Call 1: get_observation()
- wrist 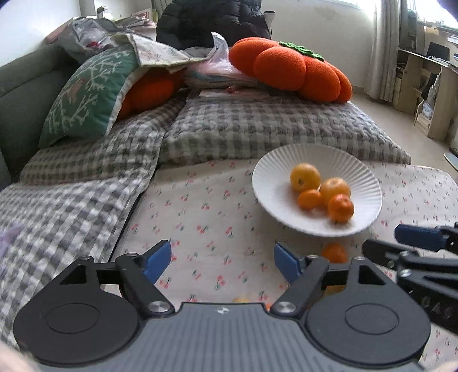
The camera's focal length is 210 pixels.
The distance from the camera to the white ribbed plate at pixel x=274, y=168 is 35.3 cm.
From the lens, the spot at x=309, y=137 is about 39.7 cm away.
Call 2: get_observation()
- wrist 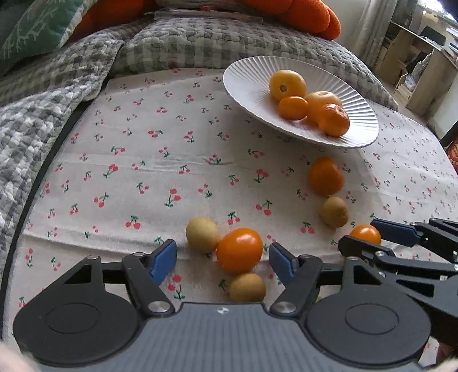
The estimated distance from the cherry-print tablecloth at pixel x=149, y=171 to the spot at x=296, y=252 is 15.5 cm.
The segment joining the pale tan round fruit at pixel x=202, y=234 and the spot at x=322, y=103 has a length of 20.2 cm.
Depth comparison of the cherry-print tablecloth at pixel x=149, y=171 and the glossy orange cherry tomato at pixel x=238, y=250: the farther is the cherry-print tablecloth.
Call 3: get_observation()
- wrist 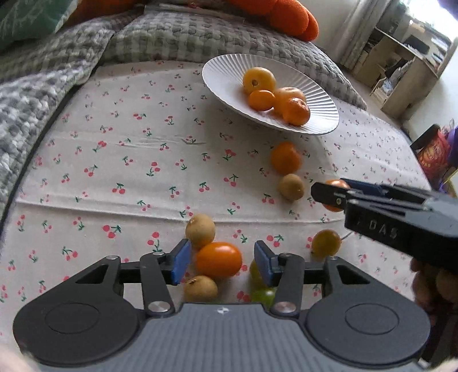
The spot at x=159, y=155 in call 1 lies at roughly 42.9 cm from the camera.
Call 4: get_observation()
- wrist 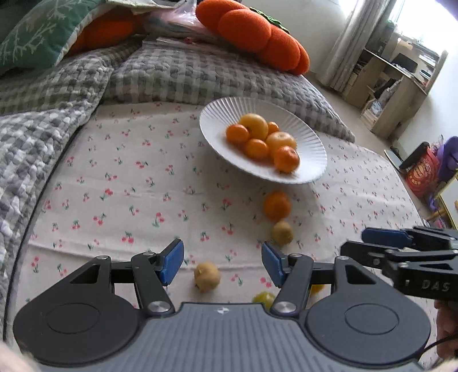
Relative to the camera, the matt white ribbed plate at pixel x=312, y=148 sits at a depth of 33.6 cm.
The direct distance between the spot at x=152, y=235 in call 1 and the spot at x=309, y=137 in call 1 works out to 34.6 cm.
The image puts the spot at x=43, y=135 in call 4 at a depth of 21.0 cm.
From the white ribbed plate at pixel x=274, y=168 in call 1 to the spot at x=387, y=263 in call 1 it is 26.3 cm.
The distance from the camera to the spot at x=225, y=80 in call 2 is 22.6 cm.
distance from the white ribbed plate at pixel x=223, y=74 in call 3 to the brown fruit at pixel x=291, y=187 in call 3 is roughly 20.1 cm
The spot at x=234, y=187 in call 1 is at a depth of 36.9 cm.
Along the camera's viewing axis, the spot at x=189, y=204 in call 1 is 35.4 cm out.
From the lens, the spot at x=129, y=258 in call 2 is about 9.4 cm away.
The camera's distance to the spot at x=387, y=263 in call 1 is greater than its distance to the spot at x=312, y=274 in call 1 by 2.9 cm.
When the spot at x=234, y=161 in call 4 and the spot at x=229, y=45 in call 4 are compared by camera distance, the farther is the spot at x=229, y=45 in call 4.
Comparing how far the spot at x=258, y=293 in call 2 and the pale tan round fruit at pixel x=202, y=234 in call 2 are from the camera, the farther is the pale tan round fruit at pixel x=202, y=234 in call 2.
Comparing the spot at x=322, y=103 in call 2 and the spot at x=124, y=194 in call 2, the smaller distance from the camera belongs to the spot at x=124, y=194 in call 2.
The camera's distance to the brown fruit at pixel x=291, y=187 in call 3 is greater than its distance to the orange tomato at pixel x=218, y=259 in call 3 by 6.8 cm.
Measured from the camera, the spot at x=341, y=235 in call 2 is 17.6 cm away.
